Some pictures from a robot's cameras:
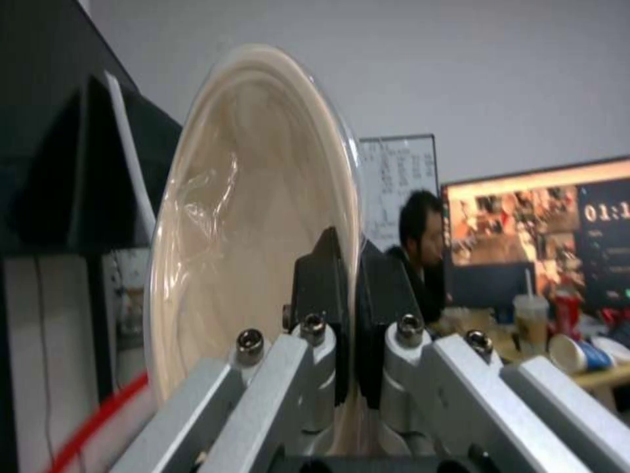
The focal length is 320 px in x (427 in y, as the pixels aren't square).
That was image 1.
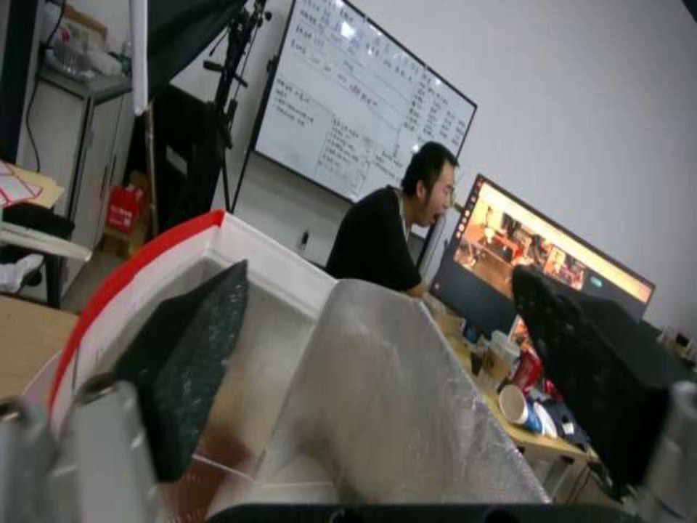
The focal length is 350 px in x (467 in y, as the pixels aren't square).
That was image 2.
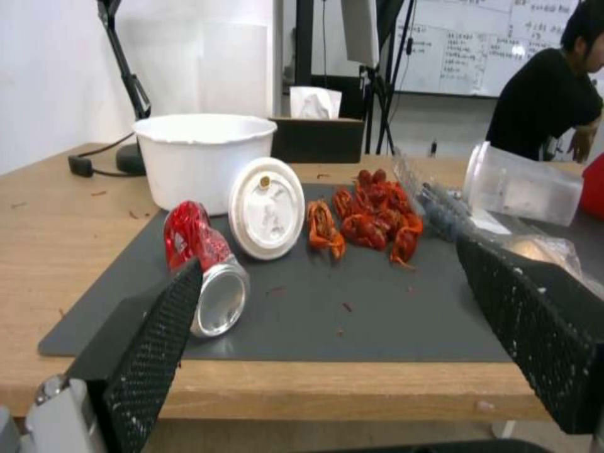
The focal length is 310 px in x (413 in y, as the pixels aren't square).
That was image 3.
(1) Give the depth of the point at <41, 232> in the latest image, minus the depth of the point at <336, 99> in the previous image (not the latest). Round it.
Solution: -190cm.
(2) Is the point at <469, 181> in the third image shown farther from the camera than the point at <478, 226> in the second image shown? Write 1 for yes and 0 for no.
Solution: 0
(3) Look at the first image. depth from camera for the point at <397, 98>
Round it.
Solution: 266cm.
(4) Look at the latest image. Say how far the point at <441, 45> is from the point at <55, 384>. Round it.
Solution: 284cm.
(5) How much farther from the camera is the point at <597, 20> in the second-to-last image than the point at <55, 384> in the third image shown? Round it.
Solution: 277cm.
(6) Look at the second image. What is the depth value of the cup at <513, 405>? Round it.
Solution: 108cm.
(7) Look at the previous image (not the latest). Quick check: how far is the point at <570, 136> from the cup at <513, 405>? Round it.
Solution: 271cm.
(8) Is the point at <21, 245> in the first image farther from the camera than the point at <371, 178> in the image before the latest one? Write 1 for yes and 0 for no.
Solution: 0
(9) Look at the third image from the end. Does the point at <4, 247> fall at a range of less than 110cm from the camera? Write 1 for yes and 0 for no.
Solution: 1
